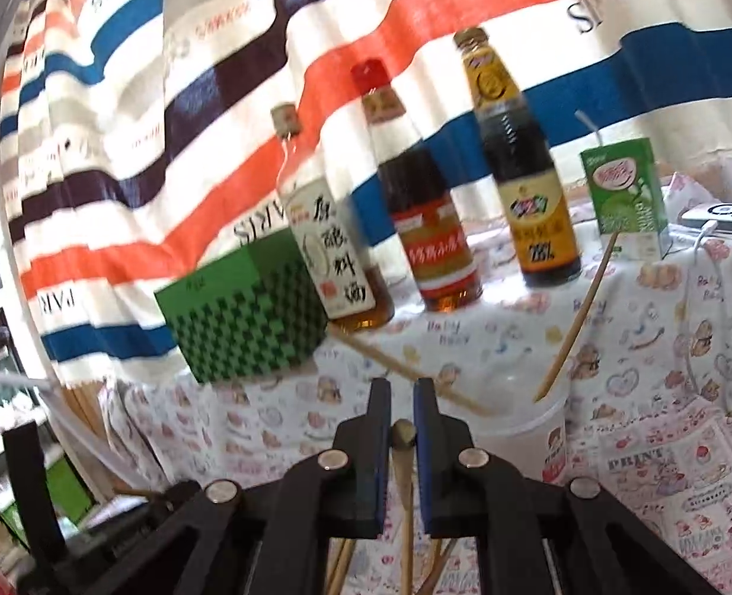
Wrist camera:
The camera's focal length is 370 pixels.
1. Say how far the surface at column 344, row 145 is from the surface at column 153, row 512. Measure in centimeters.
36.1 cm
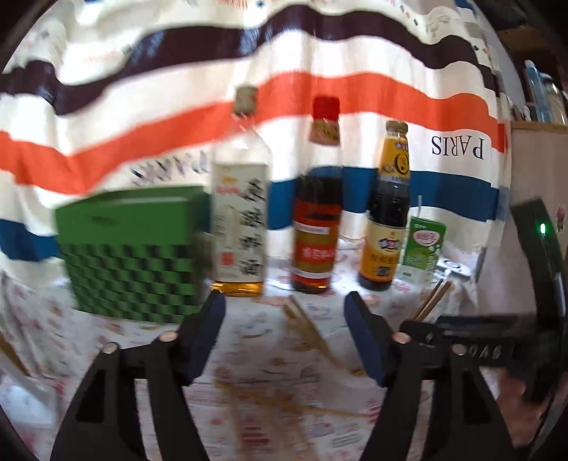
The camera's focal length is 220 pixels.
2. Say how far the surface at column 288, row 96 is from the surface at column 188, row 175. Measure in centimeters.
17.7 cm
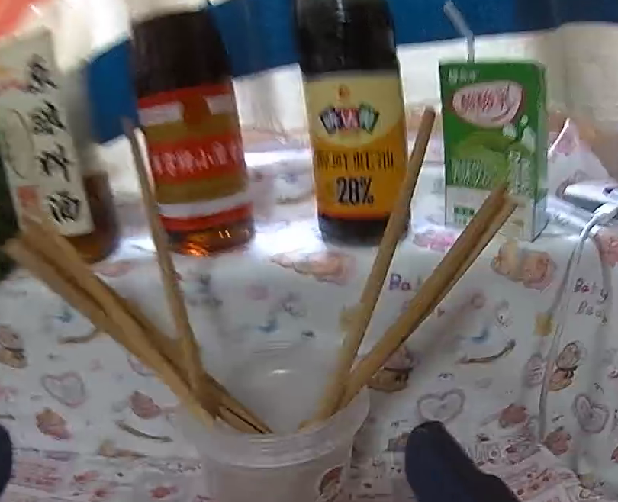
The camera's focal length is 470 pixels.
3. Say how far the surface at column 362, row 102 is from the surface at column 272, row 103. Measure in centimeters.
7.1 cm
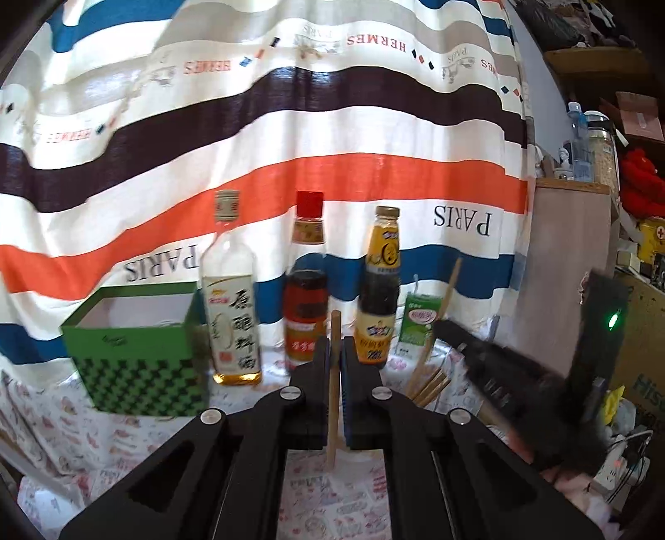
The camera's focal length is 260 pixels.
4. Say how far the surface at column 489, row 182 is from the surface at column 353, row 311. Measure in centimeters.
28.0 cm
